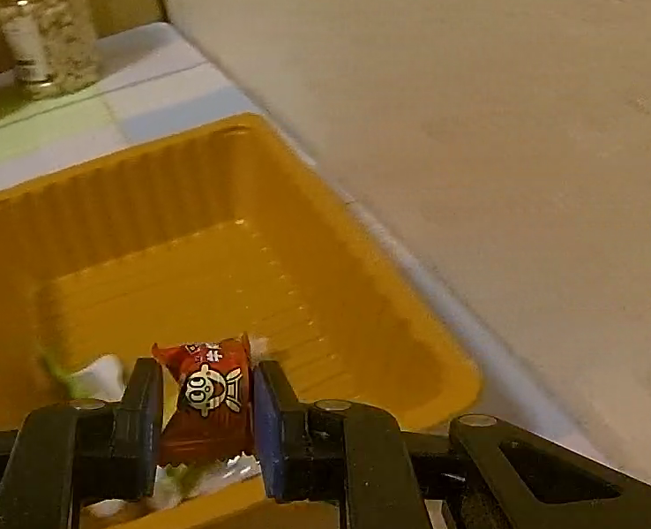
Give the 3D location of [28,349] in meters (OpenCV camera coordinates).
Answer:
(-0.173, 0.052, 0.360)

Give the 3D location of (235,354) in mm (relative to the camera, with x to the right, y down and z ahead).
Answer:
(-19, 20, 145)

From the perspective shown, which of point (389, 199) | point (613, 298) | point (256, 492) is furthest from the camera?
point (389, 199)

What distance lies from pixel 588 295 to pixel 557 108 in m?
0.085

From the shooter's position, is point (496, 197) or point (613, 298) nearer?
point (613, 298)

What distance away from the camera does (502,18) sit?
27.0 cm

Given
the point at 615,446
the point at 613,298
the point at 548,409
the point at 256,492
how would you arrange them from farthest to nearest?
the point at 548,409
the point at 615,446
the point at 613,298
the point at 256,492

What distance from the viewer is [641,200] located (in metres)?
0.238

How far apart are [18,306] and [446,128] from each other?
0.904 ft

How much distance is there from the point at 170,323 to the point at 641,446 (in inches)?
10.73

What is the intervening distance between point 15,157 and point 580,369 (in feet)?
1.649

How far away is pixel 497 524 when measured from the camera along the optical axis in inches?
2.87

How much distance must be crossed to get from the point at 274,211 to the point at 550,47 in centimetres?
21.3

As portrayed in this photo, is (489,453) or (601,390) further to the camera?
(601,390)

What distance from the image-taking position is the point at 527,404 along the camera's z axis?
0.330 metres

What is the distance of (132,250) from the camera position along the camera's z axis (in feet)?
1.431

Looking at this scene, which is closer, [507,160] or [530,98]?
[530,98]

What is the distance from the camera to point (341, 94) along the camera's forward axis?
438 millimetres

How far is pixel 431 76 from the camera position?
33.7 cm

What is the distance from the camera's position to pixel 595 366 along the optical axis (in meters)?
0.296

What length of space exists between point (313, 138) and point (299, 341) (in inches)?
7.74

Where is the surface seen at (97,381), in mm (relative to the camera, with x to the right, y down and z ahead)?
(-120, 64, 337)

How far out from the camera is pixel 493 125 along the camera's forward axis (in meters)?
0.307
